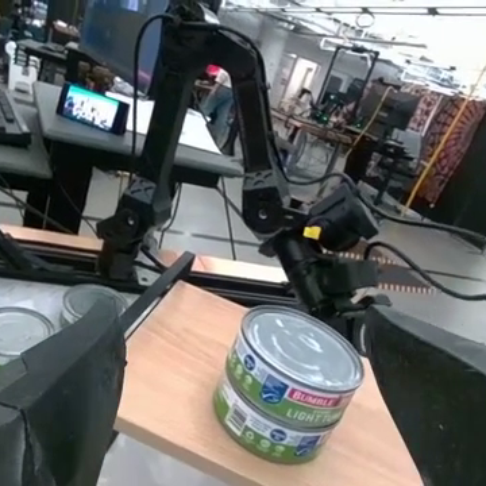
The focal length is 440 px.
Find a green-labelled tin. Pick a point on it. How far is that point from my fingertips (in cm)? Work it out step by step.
Where the fingertips would meet: pixel (252, 319), depth ≈ 10.9 cm
Green-labelled tin: pixel (292, 363), depth ≈ 24.3 cm
Ahead = object depth − fingertip depth = 24.3 − 10.9 = 13.4 cm
Right of the fingertips ≈ 3.5 cm
Down from the fingertips ≈ 4.8 cm
Total distance = √(ahead² + right² + down²) = √(13.4² + 3.5² + 4.8²) = 14.7 cm
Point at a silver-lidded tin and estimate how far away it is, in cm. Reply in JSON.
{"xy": [88, 290], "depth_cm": 60.5}
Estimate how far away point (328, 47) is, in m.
4.805
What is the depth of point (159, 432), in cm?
27.2
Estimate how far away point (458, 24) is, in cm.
437.2
